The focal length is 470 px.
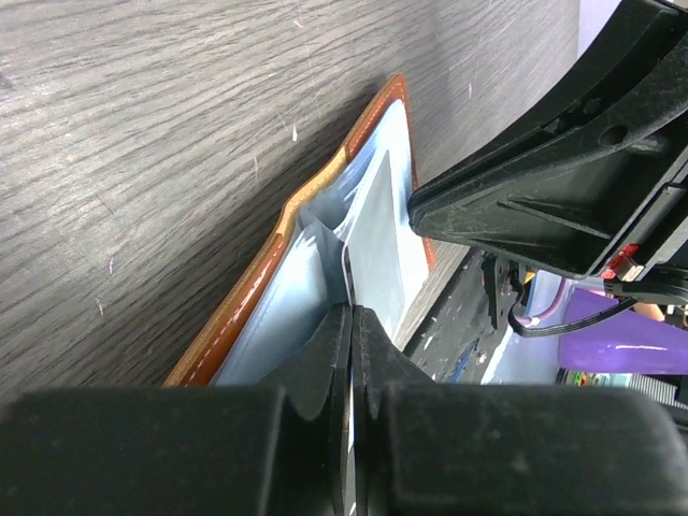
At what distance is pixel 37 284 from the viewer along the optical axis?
0.302ft

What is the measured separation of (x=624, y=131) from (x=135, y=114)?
15.6 cm

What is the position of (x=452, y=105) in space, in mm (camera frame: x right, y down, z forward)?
(59, -82, 249)

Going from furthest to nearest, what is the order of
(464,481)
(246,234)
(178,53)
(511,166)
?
(511,166), (246,234), (178,53), (464,481)

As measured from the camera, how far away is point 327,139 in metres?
0.162

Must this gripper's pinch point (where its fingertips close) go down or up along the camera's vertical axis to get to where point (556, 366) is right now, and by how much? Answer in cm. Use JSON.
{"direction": "down", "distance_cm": 14.6}

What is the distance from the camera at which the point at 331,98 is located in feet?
0.531

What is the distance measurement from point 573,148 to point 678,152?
34 millimetres

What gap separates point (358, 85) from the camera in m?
0.174

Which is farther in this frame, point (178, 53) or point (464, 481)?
point (178, 53)

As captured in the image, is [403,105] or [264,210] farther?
[403,105]

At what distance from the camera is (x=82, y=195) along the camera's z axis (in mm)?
97

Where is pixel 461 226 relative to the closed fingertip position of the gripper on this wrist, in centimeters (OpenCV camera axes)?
(4.7, -3.2, 3.9)

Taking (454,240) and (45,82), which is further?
(454,240)

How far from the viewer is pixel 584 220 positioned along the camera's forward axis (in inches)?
7.25

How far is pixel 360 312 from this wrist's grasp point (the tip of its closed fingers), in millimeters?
16

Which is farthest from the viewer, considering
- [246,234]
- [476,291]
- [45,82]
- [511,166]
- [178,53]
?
[476,291]

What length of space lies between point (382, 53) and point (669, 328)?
2.191 feet

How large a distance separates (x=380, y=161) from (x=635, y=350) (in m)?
0.649

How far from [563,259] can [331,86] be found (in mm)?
121

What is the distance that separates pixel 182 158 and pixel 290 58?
51 millimetres

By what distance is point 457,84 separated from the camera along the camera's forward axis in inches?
9.87

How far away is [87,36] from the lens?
0.094 meters

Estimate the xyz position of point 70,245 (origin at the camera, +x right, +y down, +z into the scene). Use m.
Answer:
(-0.056, -0.003, 0.096)

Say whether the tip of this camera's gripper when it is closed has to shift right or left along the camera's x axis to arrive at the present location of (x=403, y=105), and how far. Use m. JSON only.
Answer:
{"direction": "right", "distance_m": 0.023}

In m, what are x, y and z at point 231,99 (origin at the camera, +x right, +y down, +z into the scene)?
(-0.030, -0.043, 0.126)

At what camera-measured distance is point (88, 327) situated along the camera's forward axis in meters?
0.101
